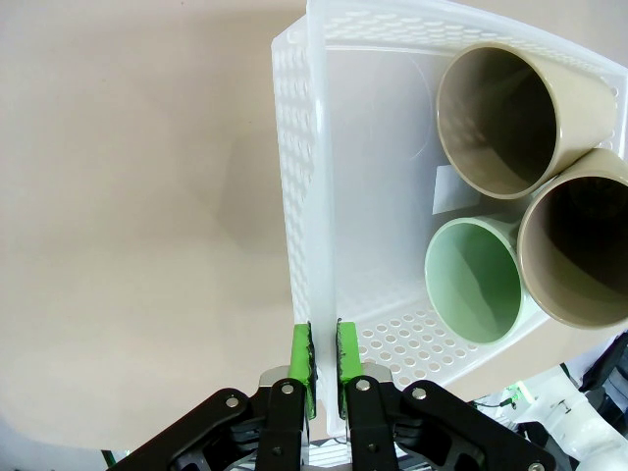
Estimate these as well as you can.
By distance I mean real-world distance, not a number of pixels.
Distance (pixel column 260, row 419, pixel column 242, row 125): 17.6 centimetres.
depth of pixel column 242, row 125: 21.4 centimetres.
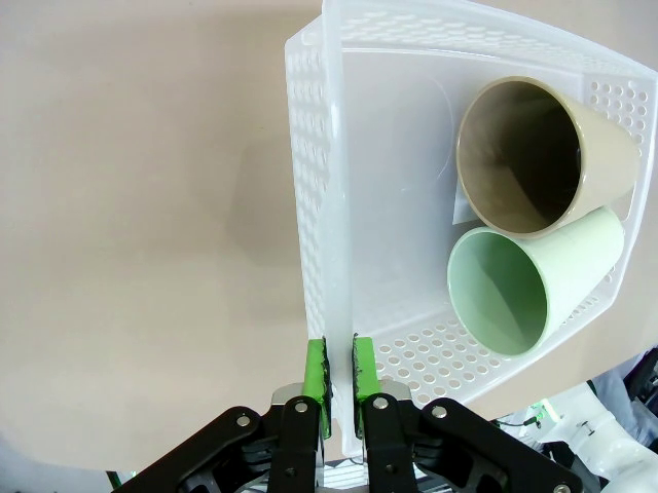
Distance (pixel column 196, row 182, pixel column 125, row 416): 24.4 centimetres.
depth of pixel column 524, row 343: 20.5 centimetres.
